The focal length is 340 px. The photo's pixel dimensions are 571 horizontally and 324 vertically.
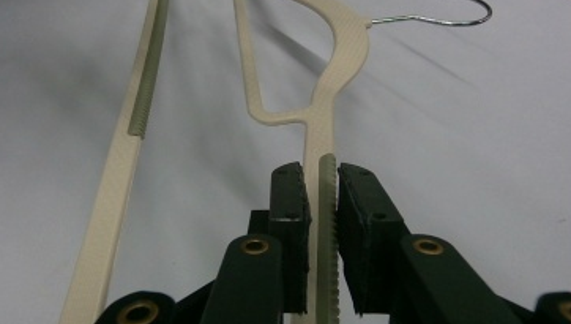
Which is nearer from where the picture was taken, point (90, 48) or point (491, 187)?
point (491, 187)

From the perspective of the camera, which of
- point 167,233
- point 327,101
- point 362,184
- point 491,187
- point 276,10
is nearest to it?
point 362,184

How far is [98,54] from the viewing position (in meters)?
0.24

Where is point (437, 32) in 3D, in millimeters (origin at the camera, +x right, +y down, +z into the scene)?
(121, -103, 272)

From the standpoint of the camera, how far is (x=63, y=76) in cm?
23.2

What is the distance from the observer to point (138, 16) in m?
0.27

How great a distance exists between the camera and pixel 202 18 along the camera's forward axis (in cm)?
27.1

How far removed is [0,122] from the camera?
0.21 m

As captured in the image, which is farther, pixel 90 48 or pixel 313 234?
pixel 90 48

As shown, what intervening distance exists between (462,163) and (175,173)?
6.72 inches

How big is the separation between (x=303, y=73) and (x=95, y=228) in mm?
179

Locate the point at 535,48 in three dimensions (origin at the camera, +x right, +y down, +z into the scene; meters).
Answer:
(0.196, -0.089, 0.266)

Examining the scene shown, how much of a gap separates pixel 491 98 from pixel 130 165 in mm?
233

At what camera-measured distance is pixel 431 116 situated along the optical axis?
0.742 ft

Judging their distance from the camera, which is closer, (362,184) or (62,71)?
(362,184)

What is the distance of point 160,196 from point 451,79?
21.1 cm

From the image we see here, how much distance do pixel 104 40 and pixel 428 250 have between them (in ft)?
0.88

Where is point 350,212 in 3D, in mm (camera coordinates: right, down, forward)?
(16, 12, 82)

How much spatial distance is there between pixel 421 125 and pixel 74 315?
0.675 ft

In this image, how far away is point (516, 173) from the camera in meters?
0.20

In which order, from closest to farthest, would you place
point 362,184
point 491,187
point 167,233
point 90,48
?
point 362,184 → point 167,233 → point 491,187 → point 90,48

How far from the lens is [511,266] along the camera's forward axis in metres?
0.17

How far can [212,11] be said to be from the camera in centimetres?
27.5
